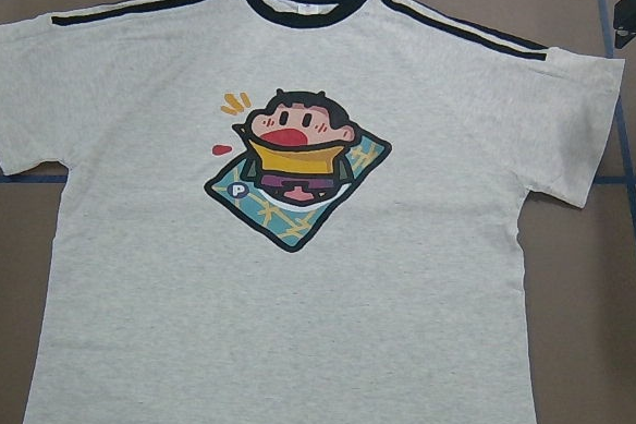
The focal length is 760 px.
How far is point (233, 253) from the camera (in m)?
0.864
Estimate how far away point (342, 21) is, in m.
0.974
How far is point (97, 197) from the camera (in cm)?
88.5
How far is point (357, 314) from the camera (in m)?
0.837
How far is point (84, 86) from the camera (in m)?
0.938
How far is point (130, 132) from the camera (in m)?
0.915
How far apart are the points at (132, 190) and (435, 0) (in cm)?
46.1
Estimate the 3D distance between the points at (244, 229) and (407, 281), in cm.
19.4
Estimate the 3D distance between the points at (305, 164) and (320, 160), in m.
0.019
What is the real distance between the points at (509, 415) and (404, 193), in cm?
27.5
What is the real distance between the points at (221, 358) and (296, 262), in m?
0.136
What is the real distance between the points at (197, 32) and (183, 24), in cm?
2.1
